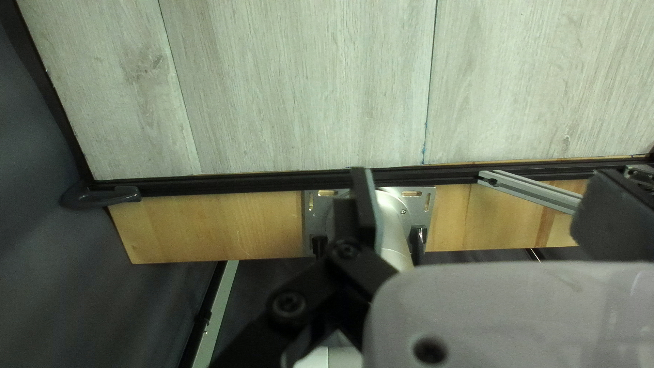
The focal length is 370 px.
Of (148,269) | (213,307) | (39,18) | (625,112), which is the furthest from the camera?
(213,307)

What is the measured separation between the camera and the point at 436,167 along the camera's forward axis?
0.500m

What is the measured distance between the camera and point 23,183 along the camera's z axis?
1.464 feet

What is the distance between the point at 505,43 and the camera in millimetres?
424

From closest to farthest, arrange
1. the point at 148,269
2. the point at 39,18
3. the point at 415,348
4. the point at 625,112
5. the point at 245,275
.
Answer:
the point at 415,348 → the point at 39,18 → the point at 625,112 → the point at 148,269 → the point at 245,275

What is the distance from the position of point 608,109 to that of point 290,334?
21.04 inches

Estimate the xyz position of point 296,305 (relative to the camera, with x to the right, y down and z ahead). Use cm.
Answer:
(-0.7, 3.1, 9.5)

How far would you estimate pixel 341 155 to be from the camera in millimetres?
498

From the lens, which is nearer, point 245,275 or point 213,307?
point 213,307

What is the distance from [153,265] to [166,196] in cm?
19.0

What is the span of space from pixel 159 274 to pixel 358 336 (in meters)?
0.647

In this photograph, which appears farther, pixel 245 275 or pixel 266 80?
pixel 245 275

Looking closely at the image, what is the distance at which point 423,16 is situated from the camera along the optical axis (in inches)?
16.18

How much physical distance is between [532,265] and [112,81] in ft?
1.649

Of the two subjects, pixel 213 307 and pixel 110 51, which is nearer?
pixel 110 51

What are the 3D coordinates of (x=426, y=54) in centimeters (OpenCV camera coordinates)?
(12.0, -15.1, 43.1)

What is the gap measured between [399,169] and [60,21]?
0.445m

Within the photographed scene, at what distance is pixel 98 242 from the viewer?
0.544 meters

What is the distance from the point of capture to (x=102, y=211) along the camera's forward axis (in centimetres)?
54.8

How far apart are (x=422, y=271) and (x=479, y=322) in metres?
0.016

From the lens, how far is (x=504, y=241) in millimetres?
567

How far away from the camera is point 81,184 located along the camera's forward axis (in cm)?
51.5

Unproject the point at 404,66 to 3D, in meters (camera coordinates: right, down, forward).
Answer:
(0.095, -0.140, 0.438)
